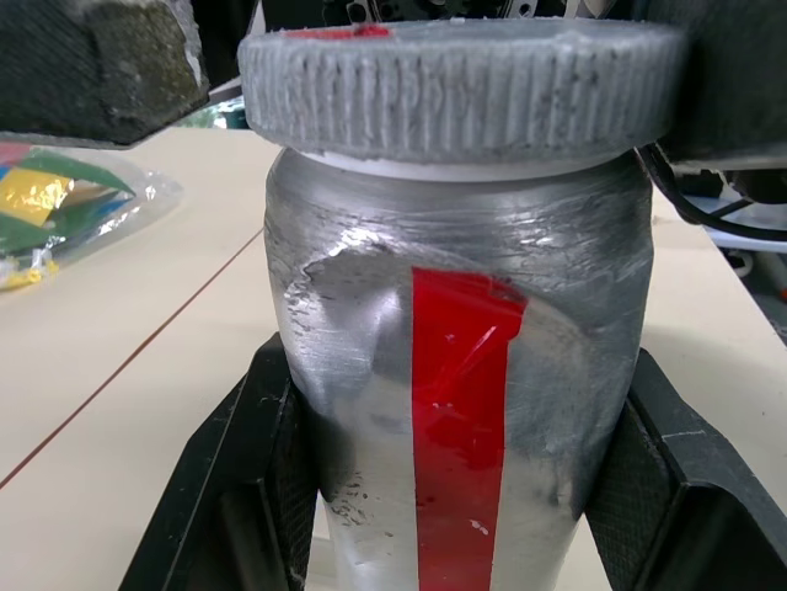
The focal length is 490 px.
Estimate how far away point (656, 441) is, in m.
0.06
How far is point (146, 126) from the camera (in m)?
0.07
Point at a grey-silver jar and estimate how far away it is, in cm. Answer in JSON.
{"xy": [467, 368], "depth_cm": 5.7}
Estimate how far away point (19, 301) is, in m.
0.31
